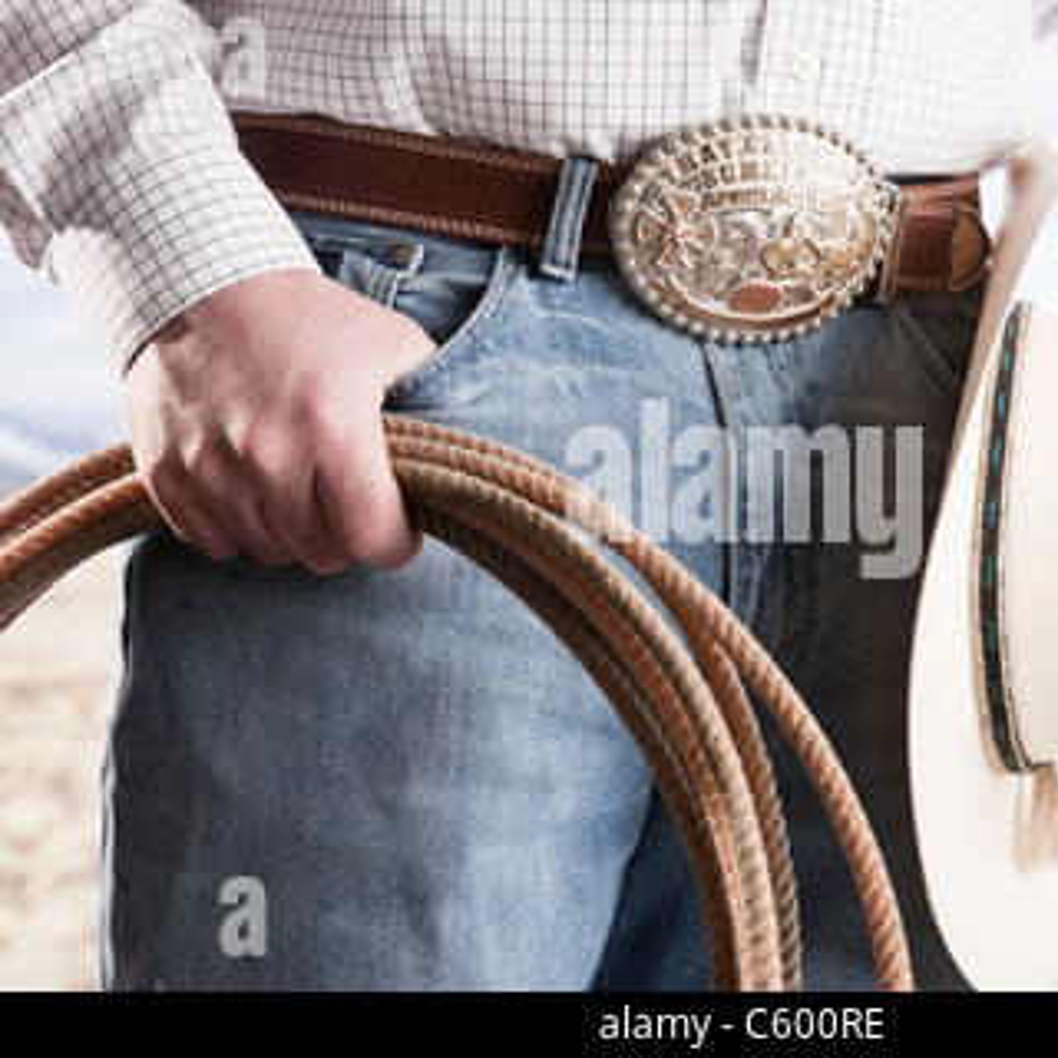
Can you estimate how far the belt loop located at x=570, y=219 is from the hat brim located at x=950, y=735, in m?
0.248
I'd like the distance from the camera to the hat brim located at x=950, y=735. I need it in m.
0.889
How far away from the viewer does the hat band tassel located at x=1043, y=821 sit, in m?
0.977
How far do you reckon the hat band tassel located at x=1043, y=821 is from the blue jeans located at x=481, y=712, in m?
0.265
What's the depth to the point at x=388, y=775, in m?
0.851
